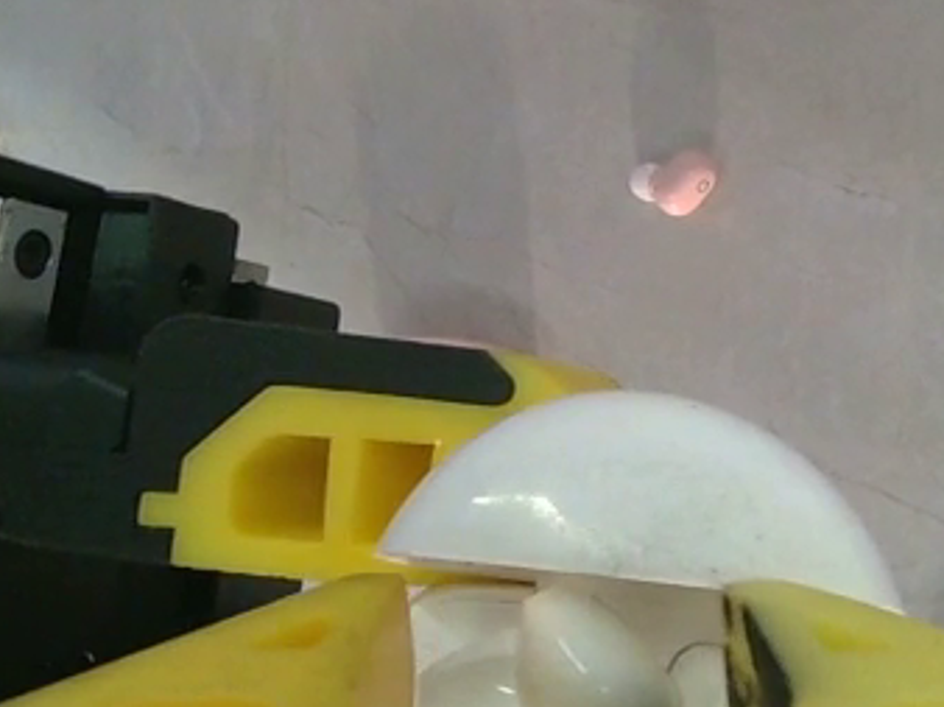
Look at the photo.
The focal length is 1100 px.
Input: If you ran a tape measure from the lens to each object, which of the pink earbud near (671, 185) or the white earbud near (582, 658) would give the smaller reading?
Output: the white earbud
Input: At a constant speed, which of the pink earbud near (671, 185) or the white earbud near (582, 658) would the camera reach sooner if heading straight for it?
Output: the white earbud
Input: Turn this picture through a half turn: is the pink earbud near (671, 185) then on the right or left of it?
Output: left
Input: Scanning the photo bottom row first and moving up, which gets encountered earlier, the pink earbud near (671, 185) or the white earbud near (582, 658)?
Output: the white earbud
